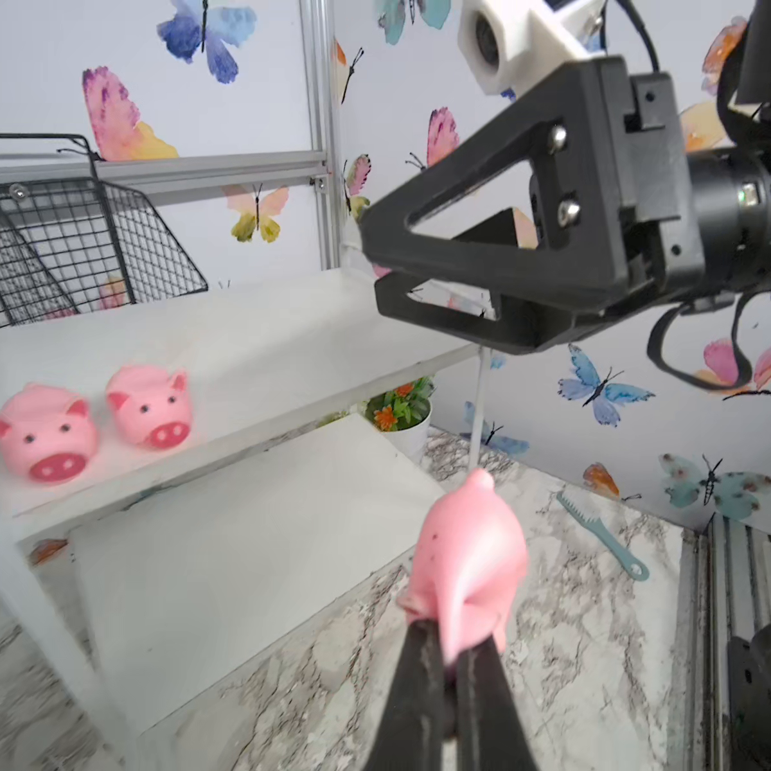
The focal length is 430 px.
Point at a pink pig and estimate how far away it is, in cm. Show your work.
Position in the image: (42, 426)
Edges: (23, 389), (70, 478)
Apparent size = √((70 − 23)² + (478 − 389)²) = 101 px
Physical size ≈ 4.1 cm
Distance from the camera = focal length × physical size ÷ apparent size = 430 × 4.1 ÷ 101 = 17.5 cm
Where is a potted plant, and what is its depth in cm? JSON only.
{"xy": [397, 410], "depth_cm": 59.8}
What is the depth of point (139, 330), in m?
0.294
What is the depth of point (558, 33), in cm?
14.5
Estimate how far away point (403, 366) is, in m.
0.286
